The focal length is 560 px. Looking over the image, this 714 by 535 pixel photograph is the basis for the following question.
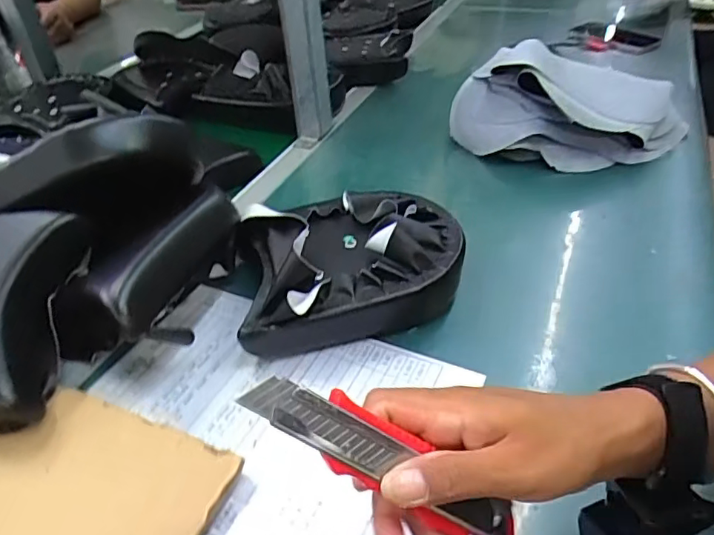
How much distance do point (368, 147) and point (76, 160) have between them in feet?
1.354

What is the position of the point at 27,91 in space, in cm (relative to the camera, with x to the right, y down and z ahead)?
(-59.8, -31.9, 99.1)

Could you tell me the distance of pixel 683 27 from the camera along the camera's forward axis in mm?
1185

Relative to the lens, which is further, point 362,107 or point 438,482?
point 362,107

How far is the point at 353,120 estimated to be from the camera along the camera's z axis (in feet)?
2.885

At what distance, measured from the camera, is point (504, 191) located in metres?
0.720

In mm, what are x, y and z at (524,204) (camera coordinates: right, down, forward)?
(209, -78, 702)

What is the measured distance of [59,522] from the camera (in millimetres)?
356

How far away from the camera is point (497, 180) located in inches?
28.75

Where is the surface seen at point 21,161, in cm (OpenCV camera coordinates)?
(-30.0, -9.5, 48.9)

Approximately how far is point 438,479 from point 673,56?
1188mm

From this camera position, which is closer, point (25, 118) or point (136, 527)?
point (136, 527)

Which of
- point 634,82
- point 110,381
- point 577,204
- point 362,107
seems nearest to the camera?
point 110,381

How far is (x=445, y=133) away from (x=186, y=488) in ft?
1.973

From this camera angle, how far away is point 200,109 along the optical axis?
0.911 metres

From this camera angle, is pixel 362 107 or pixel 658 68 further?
pixel 658 68

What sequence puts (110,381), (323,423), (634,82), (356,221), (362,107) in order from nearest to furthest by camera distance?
(323,423) → (110,381) → (356,221) → (634,82) → (362,107)

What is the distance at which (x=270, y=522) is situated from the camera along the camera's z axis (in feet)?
1.218

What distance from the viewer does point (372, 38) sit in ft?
3.703

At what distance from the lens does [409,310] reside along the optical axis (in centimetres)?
48.9

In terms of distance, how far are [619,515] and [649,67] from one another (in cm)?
102.6

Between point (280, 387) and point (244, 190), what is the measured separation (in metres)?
0.546

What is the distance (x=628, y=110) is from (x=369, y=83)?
42.8 cm
